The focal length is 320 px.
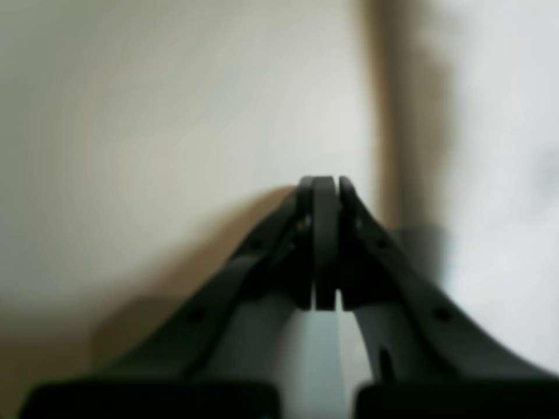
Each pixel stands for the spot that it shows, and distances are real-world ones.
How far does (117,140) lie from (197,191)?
0.033 meters

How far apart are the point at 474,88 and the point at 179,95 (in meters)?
0.115

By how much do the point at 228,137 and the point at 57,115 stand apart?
0.059 m

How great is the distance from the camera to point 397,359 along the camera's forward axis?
0.068 meters

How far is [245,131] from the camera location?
0.398 ft

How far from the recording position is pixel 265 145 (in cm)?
12.1

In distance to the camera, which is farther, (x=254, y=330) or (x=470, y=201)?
(x=470, y=201)

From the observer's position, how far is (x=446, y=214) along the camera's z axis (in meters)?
0.122

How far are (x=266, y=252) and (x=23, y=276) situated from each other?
0.097 meters

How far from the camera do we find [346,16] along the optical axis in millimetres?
118

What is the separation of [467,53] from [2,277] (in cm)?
19.4

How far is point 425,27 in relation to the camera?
11.9 cm

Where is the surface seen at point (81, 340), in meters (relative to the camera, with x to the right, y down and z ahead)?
(-0.073, 0.049, 0.127)

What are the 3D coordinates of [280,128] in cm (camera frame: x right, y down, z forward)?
(0.1, -3.0, 12.1)

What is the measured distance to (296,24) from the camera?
119mm

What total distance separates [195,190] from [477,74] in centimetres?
12.1

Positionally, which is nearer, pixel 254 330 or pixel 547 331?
pixel 254 330

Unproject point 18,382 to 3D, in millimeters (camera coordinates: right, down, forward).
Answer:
(-95, 64, 128)

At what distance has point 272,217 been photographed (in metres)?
0.099

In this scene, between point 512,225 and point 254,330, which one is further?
point 512,225

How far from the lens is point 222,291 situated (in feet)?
0.236
